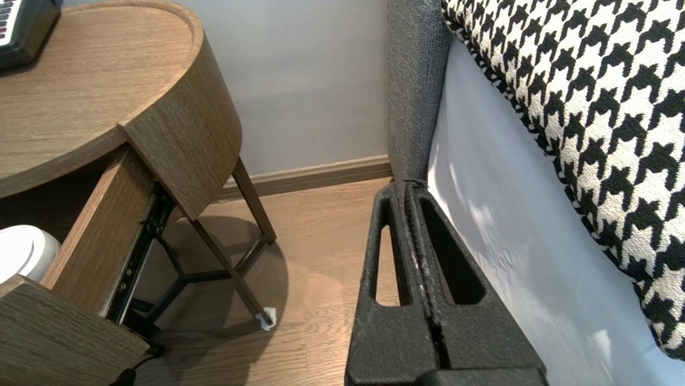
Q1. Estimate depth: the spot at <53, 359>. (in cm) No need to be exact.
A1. Depth: 27 cm.

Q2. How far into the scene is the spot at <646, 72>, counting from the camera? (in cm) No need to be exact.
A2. About 17 cm.

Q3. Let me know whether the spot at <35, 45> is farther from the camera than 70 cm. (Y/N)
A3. N

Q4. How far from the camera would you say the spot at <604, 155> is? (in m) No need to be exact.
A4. The camera is 0.20 m from the spot at <604, 155>.

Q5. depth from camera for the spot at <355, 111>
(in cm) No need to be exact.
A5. About 86 cm from the camera.

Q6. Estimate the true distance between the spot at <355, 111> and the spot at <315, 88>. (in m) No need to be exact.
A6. My estimate is 0.12 m.

